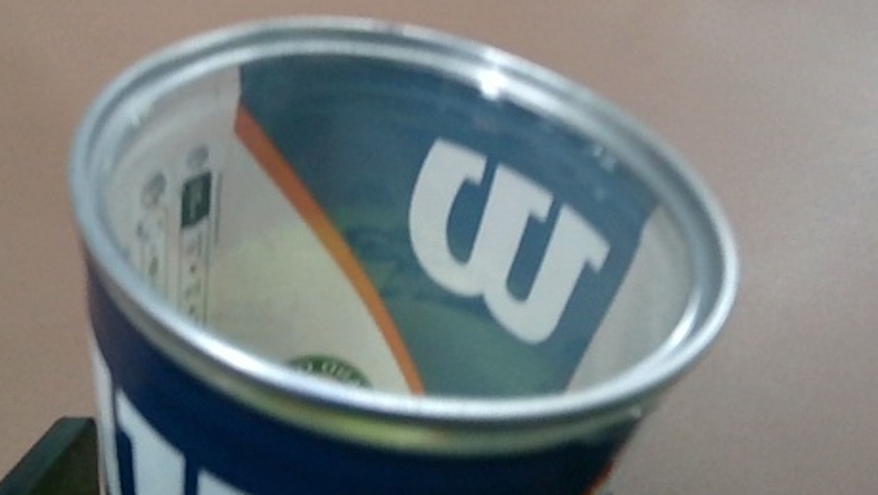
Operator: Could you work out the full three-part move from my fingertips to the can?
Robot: 1.9 cm to the right, 4.3 cm up, 0.4 cm back
